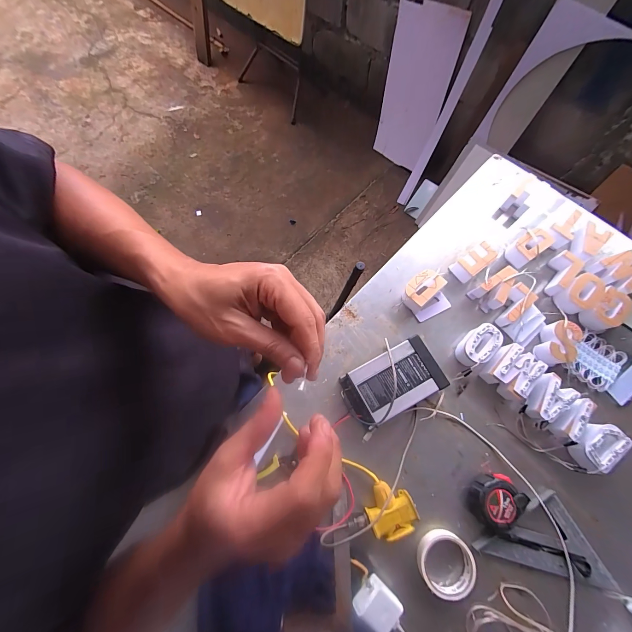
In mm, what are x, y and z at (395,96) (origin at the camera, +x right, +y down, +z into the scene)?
(419, -1160, 1578)

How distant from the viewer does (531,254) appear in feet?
2.189

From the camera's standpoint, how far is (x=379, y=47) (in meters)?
1.542

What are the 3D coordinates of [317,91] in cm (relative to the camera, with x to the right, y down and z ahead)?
(0.7, -133.1, 177.4)

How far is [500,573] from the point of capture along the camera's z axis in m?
0.532

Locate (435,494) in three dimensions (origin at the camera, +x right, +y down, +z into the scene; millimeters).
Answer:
(226, 339, 568)

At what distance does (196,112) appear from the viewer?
1.886 m

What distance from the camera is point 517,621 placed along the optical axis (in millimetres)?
488

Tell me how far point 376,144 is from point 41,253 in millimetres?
1821

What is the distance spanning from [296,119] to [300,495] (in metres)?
2.082

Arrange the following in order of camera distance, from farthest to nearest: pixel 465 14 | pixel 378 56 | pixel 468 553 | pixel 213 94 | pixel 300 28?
pixel 213 94
pixel 378 56
pixel 300 28
pixel 465 14
pixel 468 553

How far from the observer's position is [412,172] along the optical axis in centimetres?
165.0

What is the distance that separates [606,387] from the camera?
23.76 inches

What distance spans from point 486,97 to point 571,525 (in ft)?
5.150

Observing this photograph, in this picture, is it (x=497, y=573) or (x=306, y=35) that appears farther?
(x=306, y=35)

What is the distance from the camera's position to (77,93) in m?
1.938

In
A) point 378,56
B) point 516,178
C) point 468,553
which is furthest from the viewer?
point 378,56

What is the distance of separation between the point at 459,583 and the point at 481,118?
167.3cm

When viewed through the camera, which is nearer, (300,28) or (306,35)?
(300,28)

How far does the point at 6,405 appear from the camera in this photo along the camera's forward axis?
181 mm

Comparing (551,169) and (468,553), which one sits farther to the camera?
(551,169)

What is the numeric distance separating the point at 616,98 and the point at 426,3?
2.740 ft

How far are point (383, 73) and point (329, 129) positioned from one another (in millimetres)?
383
